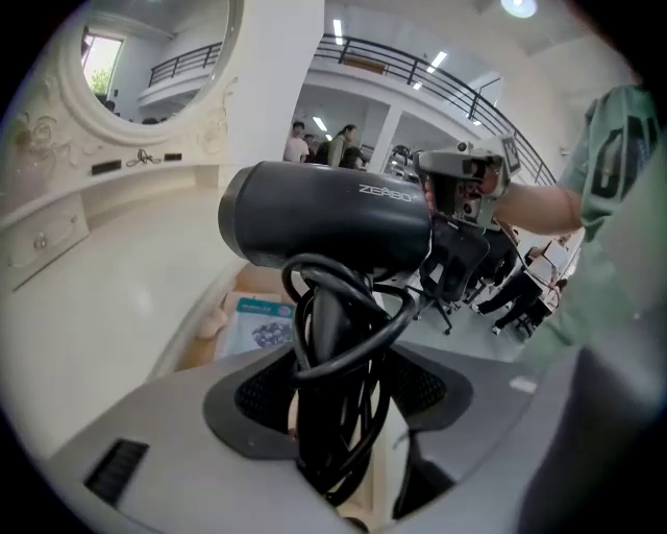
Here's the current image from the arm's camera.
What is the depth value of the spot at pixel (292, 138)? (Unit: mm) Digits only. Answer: 2159
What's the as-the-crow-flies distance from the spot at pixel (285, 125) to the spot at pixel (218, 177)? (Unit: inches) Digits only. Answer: 32.3
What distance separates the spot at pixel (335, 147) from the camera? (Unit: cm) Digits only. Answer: 170.6
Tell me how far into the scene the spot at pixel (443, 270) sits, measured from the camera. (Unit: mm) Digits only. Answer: 1112
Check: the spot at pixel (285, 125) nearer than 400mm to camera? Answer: No.
